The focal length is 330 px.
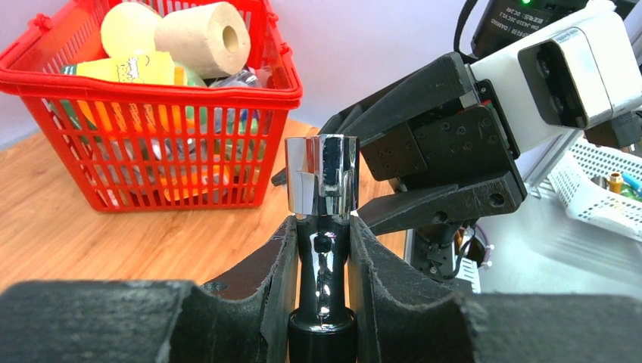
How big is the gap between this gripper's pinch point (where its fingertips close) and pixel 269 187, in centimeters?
47.8

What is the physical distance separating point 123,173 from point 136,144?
65 millimetres

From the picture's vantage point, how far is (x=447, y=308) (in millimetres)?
40

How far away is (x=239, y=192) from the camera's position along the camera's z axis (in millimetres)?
519

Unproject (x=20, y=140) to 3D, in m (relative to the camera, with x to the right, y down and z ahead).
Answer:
(-0.548, -0.080, 0.578)

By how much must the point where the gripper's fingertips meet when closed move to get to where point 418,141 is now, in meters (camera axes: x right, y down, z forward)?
(0.060, -0.045, 0.060)

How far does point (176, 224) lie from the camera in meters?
0.511

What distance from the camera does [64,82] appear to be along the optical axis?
1.065ft

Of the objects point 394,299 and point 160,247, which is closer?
point 394,299

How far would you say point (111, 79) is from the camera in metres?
0.373

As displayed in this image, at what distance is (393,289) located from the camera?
7.5cm

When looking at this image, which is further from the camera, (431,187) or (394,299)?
(431,187)

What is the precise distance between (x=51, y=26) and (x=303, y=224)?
496 millimetres

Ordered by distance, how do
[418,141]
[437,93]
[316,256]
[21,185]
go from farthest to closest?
[21,185] > [418,141] > [437,93] > [316,256]

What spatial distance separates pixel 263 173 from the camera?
0.506 metres

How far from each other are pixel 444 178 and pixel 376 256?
0.419ft

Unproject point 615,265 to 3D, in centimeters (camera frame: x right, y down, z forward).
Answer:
(58.6, 16.5, 65.5)

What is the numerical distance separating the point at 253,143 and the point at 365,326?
40.8 cm

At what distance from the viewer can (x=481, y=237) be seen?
619 millimetres

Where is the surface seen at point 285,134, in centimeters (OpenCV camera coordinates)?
(-9.7, -11.7, 76.0)

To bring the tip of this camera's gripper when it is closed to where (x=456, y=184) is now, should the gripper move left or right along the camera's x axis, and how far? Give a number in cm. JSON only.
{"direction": "right", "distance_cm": 7.7}

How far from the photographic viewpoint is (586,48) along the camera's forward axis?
0.424 feet

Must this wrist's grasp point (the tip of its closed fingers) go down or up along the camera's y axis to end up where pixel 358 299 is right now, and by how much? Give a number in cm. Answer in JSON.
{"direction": "down", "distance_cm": 2.0}

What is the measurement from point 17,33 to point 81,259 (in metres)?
0.424

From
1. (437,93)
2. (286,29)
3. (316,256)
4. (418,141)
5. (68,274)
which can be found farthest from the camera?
(286,29)

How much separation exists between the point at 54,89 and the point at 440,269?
22.10 inches

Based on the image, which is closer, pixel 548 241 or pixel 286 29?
pixel 548 241
